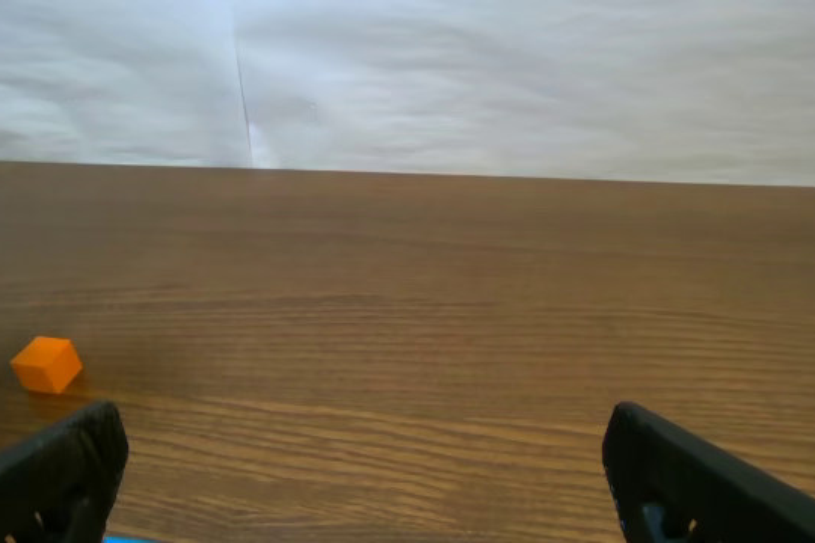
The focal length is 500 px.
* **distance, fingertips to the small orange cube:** 0.31 metres
